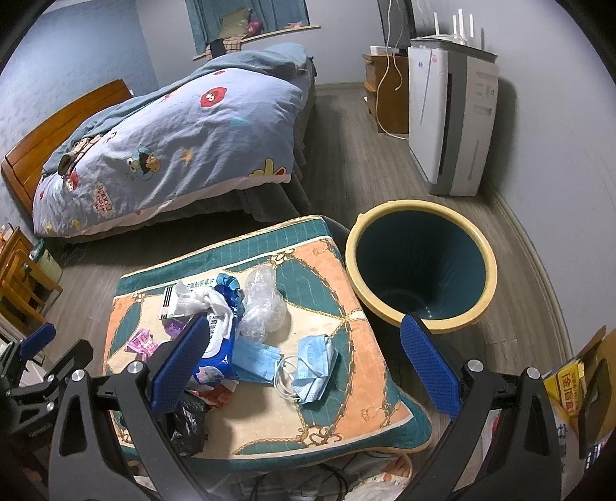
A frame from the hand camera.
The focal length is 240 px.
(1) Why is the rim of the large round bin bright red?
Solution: The bin's rim isn't red; it's a pale yellow.
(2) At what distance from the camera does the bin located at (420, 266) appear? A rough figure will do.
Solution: approx. 50 centimetres
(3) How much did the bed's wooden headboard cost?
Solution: I can't tell what the headboard cost from a photo.
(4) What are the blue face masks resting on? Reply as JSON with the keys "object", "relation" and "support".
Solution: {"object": "blue face masks", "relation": "on", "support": "patterned cloth"}
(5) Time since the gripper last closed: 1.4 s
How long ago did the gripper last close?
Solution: The gripper last closed 1.4 s ago.
